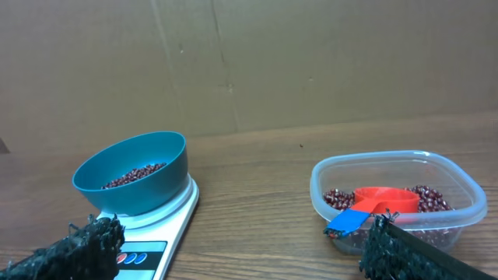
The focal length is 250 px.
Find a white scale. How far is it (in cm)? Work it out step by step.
Pixel: (154, 229)
Edges: (123, 214), (180, 240)
Apparent size = sqrt((180 - 123)**2 + (240 - 214)**2) = 63 px
Physical size ~ 8.9 cm
Distance from the camera = focal length * physical size / apparent size = 250 * 8.9 / 63 = 35.3 cm
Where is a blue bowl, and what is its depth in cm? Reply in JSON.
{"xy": [152, 148], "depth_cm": 45.7}
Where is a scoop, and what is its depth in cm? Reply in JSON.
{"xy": [356, 214], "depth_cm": 22.5}
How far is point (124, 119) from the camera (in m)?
0.701
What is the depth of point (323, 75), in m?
0.557
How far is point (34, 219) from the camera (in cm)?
46.1
